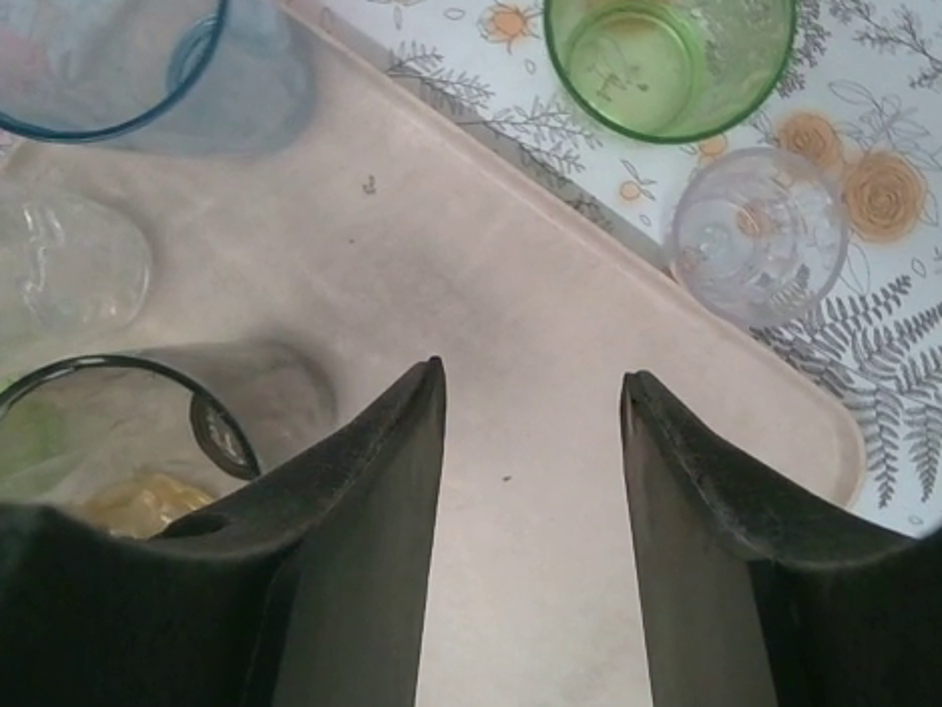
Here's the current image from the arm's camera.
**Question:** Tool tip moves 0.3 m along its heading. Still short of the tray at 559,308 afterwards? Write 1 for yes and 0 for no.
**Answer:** 0

